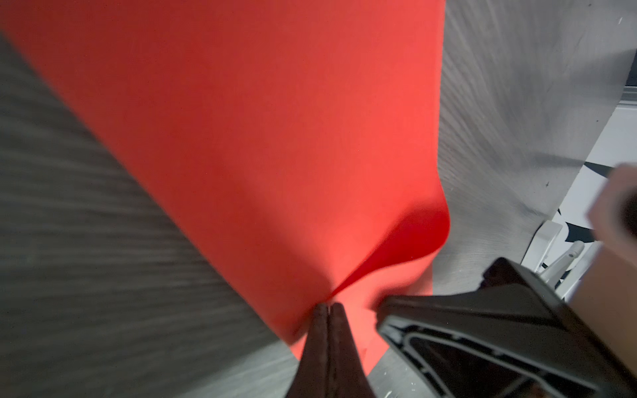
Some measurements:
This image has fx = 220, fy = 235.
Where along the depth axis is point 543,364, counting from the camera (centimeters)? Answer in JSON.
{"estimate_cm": 8.6}
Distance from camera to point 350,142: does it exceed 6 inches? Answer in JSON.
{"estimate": false}
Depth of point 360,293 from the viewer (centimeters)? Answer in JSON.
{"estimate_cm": 10.7}
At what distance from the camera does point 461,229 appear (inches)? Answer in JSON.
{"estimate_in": 6.6}
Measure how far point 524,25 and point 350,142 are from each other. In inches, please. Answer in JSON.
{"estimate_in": 4.8}
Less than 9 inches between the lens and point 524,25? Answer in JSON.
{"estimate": true}
